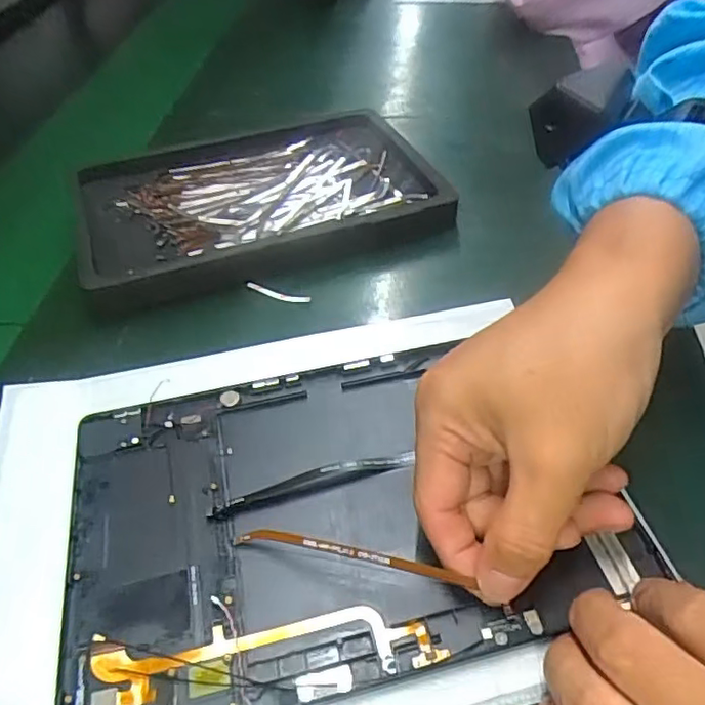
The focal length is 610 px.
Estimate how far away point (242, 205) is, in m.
0.414
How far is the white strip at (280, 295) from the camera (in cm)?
37.4
